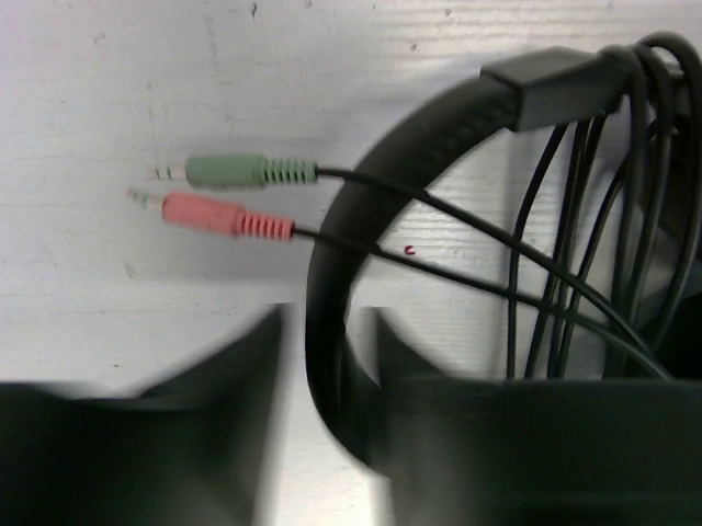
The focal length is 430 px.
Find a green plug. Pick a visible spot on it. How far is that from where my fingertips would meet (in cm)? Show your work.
Where the fingertips would meet: pixel (327, 315), depth ≈ 14.9 cm
Green plug: pixel (208, 170), depth ≈ 15.3 cm
Forward = object depth − fingertip depth = 15.3 − 14.9 = 0.4 cm
Right of the fingertips ≈ -4.2 cm
Down from the fingertips ≈ -5.1 cm
Distance = √(forward² + right² + down²) = √(0.4² + (-4.2)² + (-5.1)²) = 6.6 cm
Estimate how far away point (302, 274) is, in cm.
17.5
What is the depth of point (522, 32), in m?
0.136
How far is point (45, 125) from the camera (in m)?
0.148
